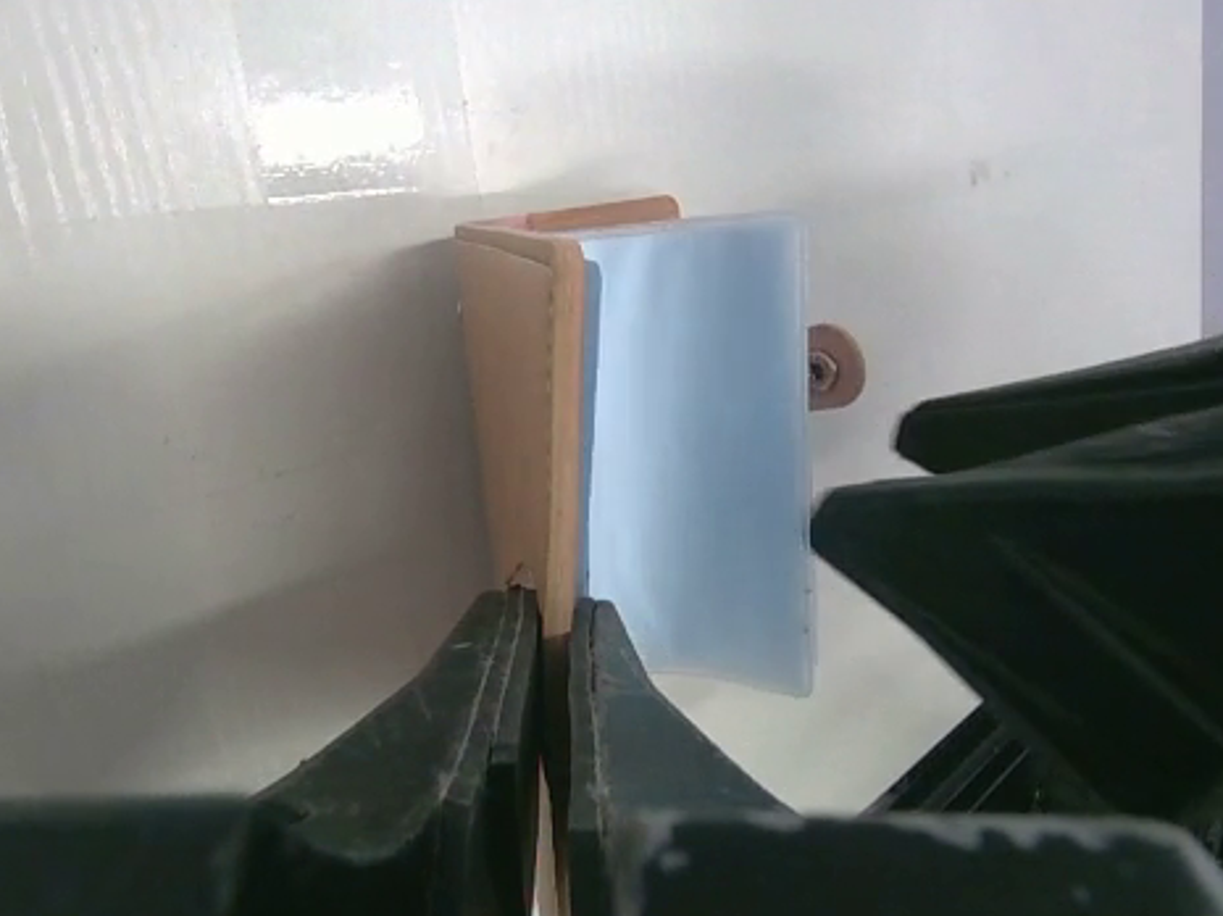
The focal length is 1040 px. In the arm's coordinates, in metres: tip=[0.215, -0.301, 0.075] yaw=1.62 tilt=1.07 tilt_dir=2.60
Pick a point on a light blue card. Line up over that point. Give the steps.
Light blue card: at (698, 454)
Going straight down, the gripper lands at: (311, 557)
Offset right in the image ≈ 0.043 m
Offset up in the image ≈ 0.020 m
Image right, in the arm's axes = (cos(yaw), sin(yaw)) = (cos(1.62), sin(1.62)) = (-0.049, 0.999)
Image up, in the arm's axes = (-sin(yaw), cos(yaw)) = (-0.999, -0.049)
Move = offset right × image right + offset up × image up = 0.043 × (-0.049, 0.999) + 0.020 × (-0.999, -0.049) = (-0.022, 0.042) m
Goal = tip + move = (0.215, -0.301) + (-0.022, 0.042) = (0.193, -0.259) m
Length of the move = √((-0.022)² + 0.042²) = 0.047 m
Lined up before moving (within 0.02 m)? 0.047 ≥ 0.02, so no
